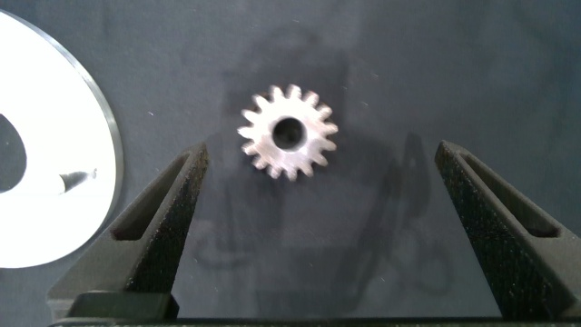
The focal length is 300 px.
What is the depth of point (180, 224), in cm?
9.6
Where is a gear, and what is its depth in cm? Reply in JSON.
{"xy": [295, 148], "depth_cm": 13.7}
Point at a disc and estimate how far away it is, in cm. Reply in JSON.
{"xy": [57, 204], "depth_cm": 15.6}
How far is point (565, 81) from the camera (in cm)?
14.8
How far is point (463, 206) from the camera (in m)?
0.104
